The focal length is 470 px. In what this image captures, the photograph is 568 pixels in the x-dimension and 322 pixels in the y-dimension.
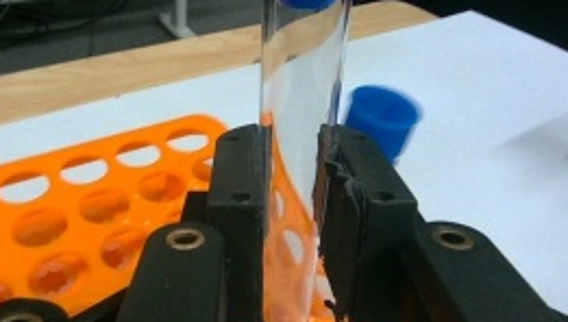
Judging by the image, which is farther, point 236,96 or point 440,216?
point 236,96

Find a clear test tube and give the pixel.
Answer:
[297, 107]

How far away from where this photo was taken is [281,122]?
73mm

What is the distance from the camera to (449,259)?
68 millimetres

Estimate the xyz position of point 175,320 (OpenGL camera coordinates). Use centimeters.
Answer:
(-1.3, -1.9, -5.6)

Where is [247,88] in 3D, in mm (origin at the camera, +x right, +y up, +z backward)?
(-27, 52, -337)

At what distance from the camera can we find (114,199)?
0.170m

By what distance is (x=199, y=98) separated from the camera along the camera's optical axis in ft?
1.044

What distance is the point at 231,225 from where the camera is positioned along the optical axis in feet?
0.252

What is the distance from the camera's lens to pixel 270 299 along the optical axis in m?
0.095

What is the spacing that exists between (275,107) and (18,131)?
0.245 metres

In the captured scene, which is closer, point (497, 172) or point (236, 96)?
point (497, 172)

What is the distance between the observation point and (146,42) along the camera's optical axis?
1707 millimetres

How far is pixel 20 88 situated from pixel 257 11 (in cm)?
181.8

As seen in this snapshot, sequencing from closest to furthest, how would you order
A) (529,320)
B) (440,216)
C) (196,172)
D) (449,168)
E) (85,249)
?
(529,320) < (85,249) < (196,172) < (440,216) < (449,168)

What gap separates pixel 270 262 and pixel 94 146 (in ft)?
0.413

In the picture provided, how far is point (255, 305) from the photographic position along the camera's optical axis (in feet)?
0.281

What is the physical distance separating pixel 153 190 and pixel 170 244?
11.4cm
